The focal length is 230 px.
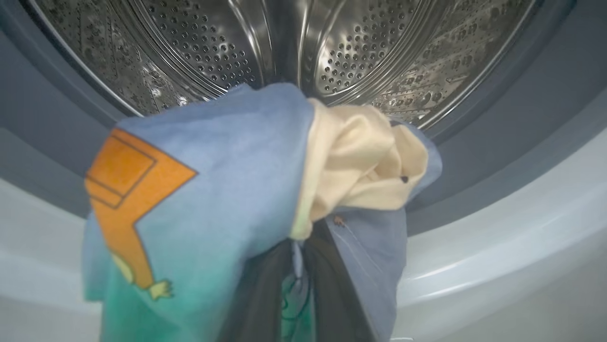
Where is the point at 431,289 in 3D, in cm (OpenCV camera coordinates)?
(9.9, 9.5, 17.7)

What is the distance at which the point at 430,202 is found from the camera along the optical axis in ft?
0.418

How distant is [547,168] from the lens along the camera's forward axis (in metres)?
0.108

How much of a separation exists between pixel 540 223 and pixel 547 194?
28 millimetres

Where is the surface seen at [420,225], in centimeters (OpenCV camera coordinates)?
(6.7, 3.4, 13.3)

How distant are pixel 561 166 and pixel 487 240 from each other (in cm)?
6.8

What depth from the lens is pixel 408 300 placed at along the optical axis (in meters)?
0.181

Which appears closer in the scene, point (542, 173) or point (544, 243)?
point (542, 173)

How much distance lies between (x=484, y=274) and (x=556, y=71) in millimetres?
142

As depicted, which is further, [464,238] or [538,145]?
[464,238]

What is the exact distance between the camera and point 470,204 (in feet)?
0.410

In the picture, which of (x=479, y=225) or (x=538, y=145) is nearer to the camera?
(x=538, y=145)

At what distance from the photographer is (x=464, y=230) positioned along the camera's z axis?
151 mm

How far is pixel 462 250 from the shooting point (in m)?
0.164

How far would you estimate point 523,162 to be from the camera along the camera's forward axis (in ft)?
0.354

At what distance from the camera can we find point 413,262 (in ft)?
0.570

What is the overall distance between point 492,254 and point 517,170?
0.088 meters
